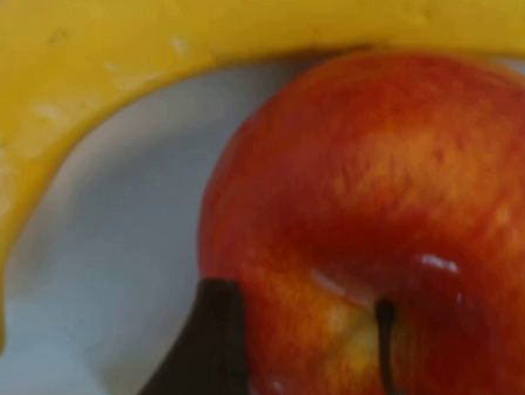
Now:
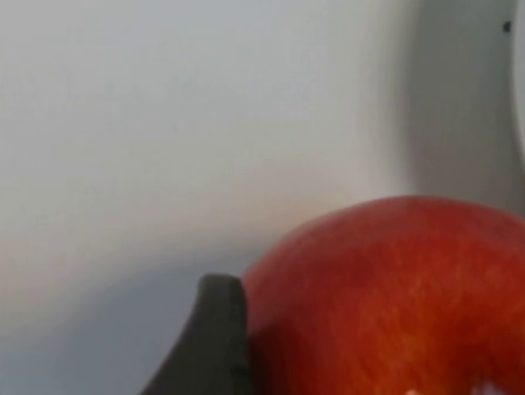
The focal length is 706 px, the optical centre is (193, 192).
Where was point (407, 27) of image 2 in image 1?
out of view
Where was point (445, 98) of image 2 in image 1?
out of view
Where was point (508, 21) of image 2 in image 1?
out of view
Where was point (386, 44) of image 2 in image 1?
out of view
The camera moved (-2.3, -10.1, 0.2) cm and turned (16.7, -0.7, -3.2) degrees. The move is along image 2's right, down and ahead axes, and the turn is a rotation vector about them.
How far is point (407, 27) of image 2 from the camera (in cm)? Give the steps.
Same point in image 1: out of view, so can't triangulate
Estimated depth ≈ 17.7 cm
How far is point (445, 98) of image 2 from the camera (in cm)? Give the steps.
Same point in image 1: out of view, so can't triangulate
Estimated depth ≈ 17.5 cm
